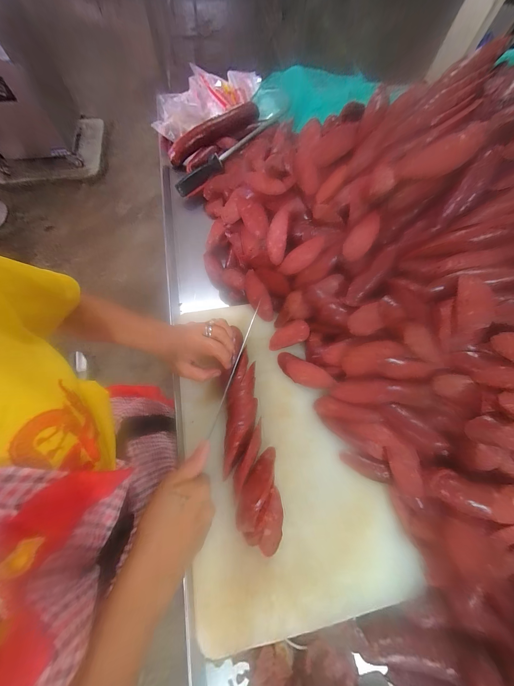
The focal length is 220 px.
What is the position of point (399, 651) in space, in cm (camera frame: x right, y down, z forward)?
(16.2, 35.2, 24.9)

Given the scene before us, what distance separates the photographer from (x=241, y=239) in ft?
1.379

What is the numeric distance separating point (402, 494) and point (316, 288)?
0.316 meters

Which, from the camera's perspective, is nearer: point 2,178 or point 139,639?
point 139,639

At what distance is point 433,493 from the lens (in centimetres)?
27.7

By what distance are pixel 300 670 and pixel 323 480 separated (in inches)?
7.87

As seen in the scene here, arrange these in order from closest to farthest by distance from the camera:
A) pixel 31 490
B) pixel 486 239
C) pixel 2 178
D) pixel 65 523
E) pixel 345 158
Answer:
1. pixel 31 490
2. pixel 65 523
3. pixel 486 239
4. pixel 345 158
5. pixel 2 178

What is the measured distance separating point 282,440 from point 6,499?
269mm

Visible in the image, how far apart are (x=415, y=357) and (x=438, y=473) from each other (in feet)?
0.484

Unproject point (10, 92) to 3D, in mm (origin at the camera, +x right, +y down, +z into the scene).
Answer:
(-1301, -1321, 1152)

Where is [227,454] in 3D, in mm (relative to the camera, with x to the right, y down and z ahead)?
(-40, 148, 290)

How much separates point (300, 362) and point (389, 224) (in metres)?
0.246

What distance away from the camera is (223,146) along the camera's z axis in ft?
1.800

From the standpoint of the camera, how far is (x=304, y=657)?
0.253 metres

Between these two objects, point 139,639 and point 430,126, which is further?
point 430,126

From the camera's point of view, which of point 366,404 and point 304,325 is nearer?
point 366,404

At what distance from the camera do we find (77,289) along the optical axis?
26.5 centimetres

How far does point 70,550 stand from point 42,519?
4.7 cm

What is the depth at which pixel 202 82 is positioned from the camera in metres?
0.518

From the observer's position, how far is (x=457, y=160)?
0.901 feet

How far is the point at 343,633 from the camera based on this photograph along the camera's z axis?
25.8cm

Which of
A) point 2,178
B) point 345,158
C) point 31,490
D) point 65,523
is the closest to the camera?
point 31,490

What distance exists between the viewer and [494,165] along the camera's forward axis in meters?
0.262
